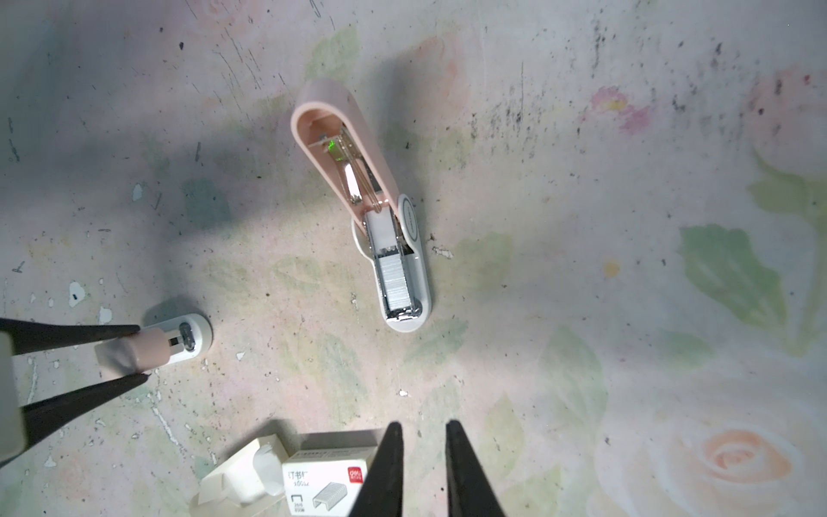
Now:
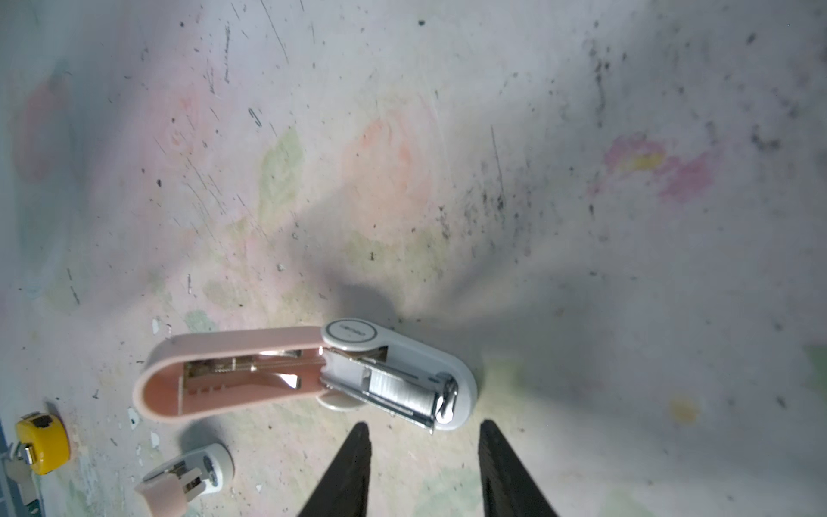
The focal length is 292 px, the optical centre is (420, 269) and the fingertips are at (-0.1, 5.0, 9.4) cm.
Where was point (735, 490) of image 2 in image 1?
[631, 319]
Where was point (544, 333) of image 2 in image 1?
[533, 214]
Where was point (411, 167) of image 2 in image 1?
[455, 79]
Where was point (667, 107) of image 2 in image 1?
[632, 73]
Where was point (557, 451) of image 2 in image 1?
[527, 300]
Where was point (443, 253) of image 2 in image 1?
[469, 150]
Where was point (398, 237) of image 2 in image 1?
[434, 132]
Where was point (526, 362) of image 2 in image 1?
[516, 235]
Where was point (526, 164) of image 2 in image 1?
[541, 93]
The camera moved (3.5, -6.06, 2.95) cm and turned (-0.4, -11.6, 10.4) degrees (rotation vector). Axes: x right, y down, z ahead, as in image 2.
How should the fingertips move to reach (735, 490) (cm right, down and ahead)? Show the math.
Same point in image 1: (631, 319)
Lens distortion: small
Without the rotation = (631, 319) rotated by (0.4, 11.6, -10.4) degrees = (745, 274)
Disparity in y = 274 − 490 = -216 px
Pixels from centre = 274 − 269 = 5 px
Depth = (focal length × move down − pixels from centre × move ahead) / disparity = (292 × (-6.06) − 5 × 2.95) / (-216) = (-1769.52 − 14.75) / (-216) = -1784.27 / (-216) = 8.3 cm
Right of the camera ≈ 9.1 cm
Down from the camera ≈ 5.9 cm
From the fingertips = (right, down, depth) − fingertips = (9.1, 5.9, 8.3) − (-0.1, 5.0, 9.4) = (9.2, 0.9, -1.1) cm
Would the fingertips close on that exact spot? no
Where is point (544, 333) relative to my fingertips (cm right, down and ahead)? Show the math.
Same point in image 1: (533, 214)
Lens distortion: small
Without the rotation = (533, 214) rotated by (0.4, 11.6, -10.4) degrees = (594, 179)
Disparity in y = 179 − 333 = -154 px
Pixels from centre = 179 − 269 = -90 px
Depth = (focal length × move down − pixels from centre × move ahead) / disparity = (292 × (-6.06) − (-90) × 2.95) / (-154) = (-1769.52 − (-265.5)) / (-154) = -1504.02 / (-154) = 9.8 cm
Right of the camera = (x − centre x) × depth / focal length = (544 − 420) × 9.8 / 292 = 4.2 cm
Down from the camera = (y − centre y) × depth / focal length = (333 − 269) × 9.8 / 292 = 2.1 cm
From the fingertips = (right, down, depth) − fingertips = (4.2, 2.1, 9.8) − (-0.1, 5.0, 9.4) = (4.3, -2.9, 0.4) cm
Would the fingertips close on that exact spot? no
